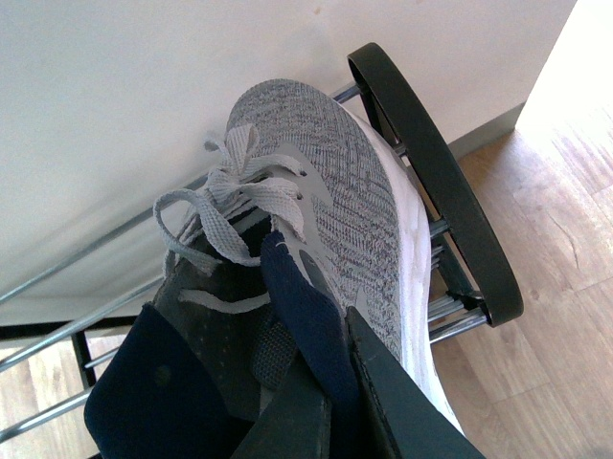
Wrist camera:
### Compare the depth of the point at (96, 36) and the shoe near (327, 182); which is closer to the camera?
the shoe near (327, 182)

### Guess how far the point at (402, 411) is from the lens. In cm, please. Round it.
6 cm

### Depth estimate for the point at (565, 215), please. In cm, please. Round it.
63 cm

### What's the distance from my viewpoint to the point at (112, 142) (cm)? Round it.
29 cm

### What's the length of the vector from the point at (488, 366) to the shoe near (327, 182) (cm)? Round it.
62 cm

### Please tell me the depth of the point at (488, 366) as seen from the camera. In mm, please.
634 mm

